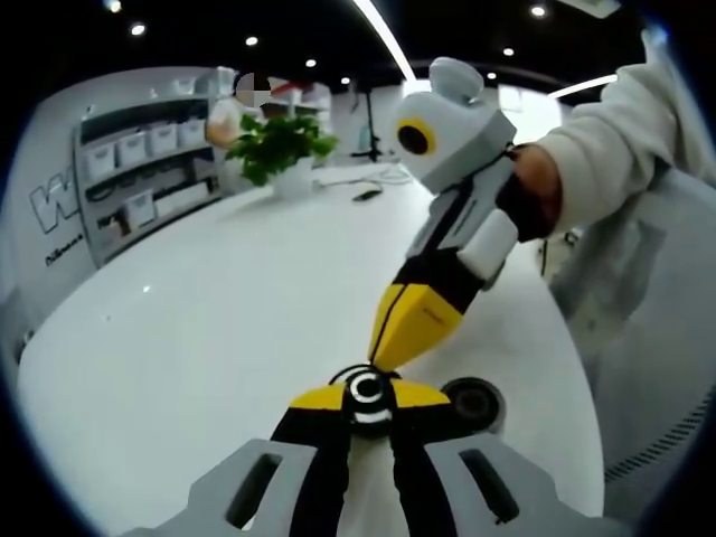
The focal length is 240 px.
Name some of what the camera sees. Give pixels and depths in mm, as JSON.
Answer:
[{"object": "small metal wheel", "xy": [368, 389], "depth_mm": 123}]

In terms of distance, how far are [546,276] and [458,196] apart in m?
0.189

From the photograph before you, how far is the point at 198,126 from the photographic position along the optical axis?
57.76 inches

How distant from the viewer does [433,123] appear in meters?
0.116

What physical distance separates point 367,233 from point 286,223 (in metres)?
0.202

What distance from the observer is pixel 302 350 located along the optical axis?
176 millimetres

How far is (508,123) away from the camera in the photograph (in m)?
0.109

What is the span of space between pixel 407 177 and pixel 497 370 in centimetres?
92.6

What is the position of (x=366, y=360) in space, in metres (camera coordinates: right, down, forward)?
(0.001, 0.062, 0.164)

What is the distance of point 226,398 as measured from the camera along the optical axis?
0.133m

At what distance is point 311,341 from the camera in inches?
7.24

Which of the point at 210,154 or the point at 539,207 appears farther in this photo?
the point at 210,154

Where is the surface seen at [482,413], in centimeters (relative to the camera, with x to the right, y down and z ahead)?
(6.2, 7.3, 9.9)

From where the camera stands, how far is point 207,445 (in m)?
0.098

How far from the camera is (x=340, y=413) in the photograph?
81 millimetres

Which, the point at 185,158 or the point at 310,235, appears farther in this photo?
the point at 185,158

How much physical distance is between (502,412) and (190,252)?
0.560 meters

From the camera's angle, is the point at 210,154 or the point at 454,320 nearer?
the point at 454,320
